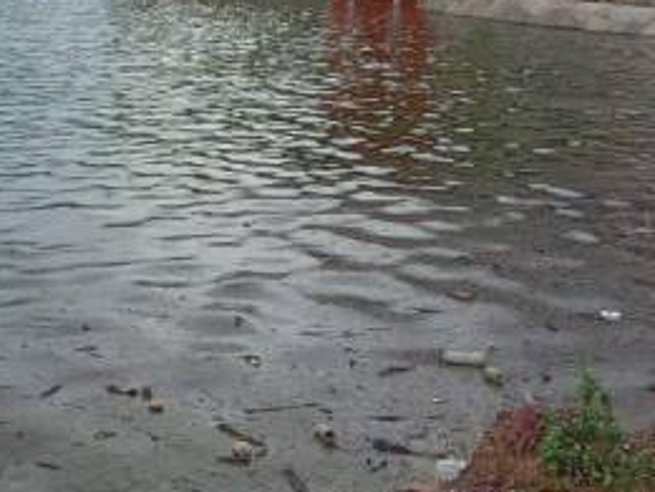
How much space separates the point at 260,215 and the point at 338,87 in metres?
15.8

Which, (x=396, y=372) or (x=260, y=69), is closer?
(x=396, y=372)

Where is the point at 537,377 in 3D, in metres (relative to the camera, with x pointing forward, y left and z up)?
(10.62, -1.76, -1.09)

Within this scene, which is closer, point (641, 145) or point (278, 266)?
point (278, 266)

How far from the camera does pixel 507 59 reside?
39687 mm

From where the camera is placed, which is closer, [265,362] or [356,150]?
[265,362]

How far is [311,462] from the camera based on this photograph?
28.8ft

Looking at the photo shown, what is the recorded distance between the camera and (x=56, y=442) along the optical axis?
352 inches

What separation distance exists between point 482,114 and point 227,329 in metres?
15.9

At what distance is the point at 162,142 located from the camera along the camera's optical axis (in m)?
22.2

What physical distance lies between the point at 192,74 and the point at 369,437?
85.4 ft

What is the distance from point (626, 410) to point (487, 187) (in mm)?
8975

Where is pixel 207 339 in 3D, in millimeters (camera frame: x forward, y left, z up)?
(11328, 1115, -853)

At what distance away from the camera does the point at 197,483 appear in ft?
27.5

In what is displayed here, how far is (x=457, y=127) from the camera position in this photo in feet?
80.6

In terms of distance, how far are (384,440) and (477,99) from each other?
20.8 m

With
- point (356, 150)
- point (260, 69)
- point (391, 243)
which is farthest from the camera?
point (260, 69)

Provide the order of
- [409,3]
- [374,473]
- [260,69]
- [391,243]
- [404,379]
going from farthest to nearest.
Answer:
[409,3] → [260,69] → [391,243] → [404,379] → [374,473]

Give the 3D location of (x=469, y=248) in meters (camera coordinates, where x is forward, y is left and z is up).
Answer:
(14.92, -1.69, -0.01)

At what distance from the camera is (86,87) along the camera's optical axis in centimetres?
3055

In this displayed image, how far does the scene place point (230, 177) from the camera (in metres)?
19.0

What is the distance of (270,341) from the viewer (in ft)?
37.1

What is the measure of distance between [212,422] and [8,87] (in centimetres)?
2249
